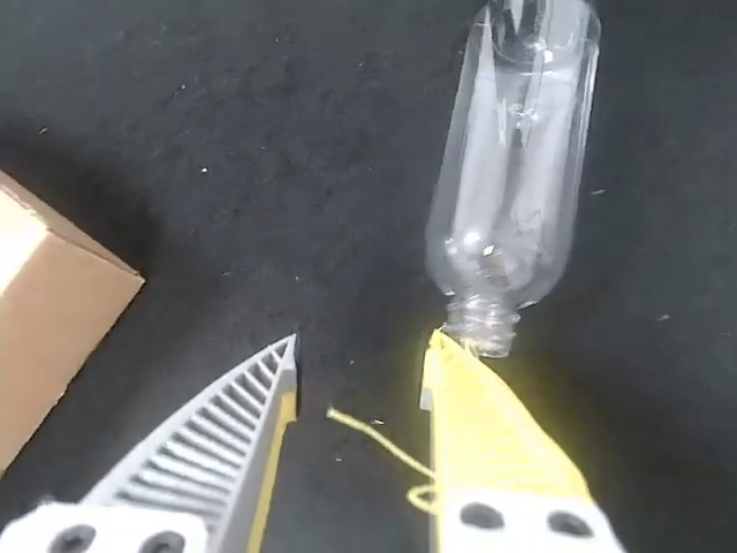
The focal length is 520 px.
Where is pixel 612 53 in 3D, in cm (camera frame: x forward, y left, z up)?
(23.1, -10.8, 9.8)

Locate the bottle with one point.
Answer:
(513, 173)

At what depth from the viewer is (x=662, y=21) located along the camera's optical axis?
0.228 m

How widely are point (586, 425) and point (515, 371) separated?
0.095 feet

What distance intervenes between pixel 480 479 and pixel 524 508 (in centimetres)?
1.1

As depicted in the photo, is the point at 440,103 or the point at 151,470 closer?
the point at 151,470

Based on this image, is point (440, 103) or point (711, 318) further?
point (440, 103)

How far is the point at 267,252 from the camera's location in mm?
255

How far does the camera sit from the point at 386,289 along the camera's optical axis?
0.225m

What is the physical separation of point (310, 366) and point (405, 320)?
0.046 metres

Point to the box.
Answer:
(46, 312)

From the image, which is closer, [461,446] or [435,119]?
[461,446]

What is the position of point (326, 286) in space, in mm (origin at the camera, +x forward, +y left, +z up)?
(235, 19, -5)

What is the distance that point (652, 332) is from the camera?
0.177 meters

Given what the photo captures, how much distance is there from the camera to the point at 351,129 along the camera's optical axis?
268 millimetres

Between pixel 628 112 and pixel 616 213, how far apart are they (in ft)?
0.159

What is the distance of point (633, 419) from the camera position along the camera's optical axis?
169 mm

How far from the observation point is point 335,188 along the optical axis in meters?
0.256

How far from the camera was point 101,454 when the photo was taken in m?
0.242
